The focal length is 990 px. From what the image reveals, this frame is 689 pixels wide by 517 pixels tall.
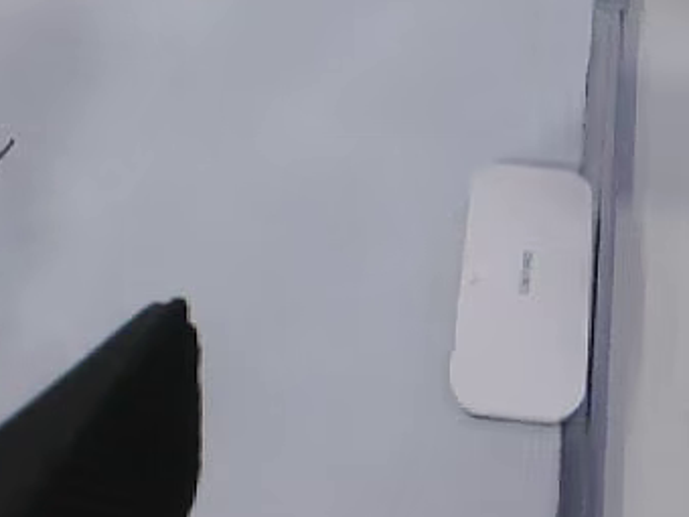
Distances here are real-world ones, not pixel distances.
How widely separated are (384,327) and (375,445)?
0.057 m

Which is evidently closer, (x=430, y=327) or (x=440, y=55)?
(x=430, y=327)

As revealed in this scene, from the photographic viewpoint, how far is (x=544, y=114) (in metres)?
0.544

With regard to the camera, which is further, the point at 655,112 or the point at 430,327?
the point at 655,112

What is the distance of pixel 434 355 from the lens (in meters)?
0.486

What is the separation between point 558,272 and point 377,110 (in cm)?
15.2

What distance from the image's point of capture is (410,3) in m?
0.590

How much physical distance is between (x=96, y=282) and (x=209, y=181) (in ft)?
0.252

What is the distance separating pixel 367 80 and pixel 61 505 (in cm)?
49.6

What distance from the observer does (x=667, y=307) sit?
1.621ft

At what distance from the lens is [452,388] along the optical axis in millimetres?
452

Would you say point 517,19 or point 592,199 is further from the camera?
point 517,19

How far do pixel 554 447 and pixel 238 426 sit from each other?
146 mm

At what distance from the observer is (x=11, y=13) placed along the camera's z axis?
2.010 ft

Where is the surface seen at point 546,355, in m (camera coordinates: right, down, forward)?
(0.091, 0.044, 0.448)

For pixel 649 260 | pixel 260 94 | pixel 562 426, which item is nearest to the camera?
pixel 562 426

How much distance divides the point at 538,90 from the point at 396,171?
9.6cm

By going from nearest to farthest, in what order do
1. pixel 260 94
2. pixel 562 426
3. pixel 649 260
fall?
pixel 562 426
pixel 649 260
pixel 260 94

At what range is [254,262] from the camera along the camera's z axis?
519 mm

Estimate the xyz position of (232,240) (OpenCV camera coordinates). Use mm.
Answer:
(-58, -10, 527)

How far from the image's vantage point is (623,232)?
0.515 meters

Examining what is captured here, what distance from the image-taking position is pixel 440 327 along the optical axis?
1.616 ft

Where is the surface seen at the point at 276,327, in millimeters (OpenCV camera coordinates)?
(-33, 33, 502)
